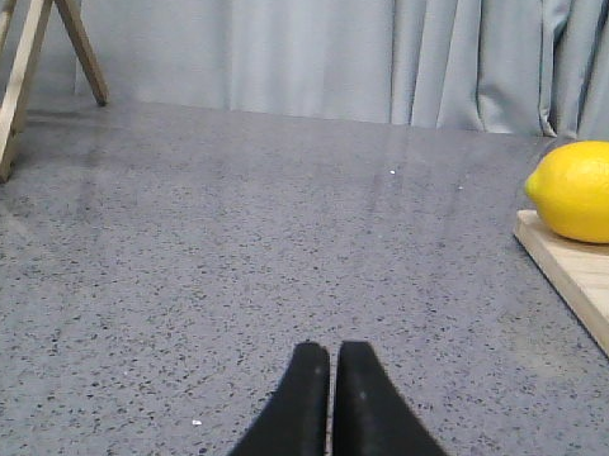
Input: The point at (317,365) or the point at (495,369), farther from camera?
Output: The point at (495,369).
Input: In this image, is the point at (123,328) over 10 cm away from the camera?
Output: Yes.
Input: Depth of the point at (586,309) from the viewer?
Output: ~33.0 cm.
